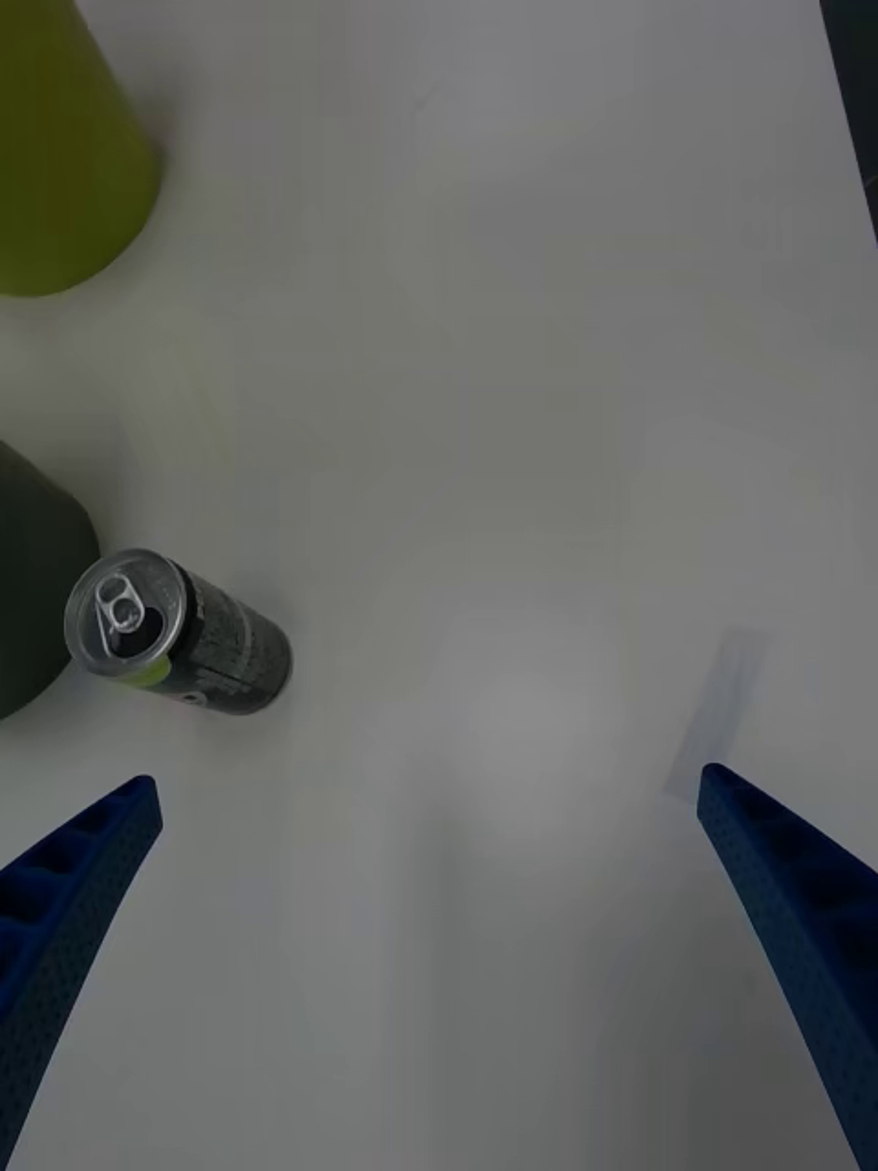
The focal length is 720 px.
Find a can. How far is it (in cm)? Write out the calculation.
Position in the image: (178, 637)
Edges: (160, 694), (198, 578)
Span in the image = sqrt((198 - 160)^2 + (694 - 578)^2) = 122 px
Real span: about 5.0 cm
Depth = focal length * real span / span in the image = 720 * 5.0 / 122 = 29.5 cm
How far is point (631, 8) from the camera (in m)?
0.446
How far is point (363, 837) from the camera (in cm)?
33.3
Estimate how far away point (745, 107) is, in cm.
40.7
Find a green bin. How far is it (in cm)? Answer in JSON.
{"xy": [64, 156], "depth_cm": 41.3}
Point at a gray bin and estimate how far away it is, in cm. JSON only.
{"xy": [35, 586], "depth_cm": 35.3}
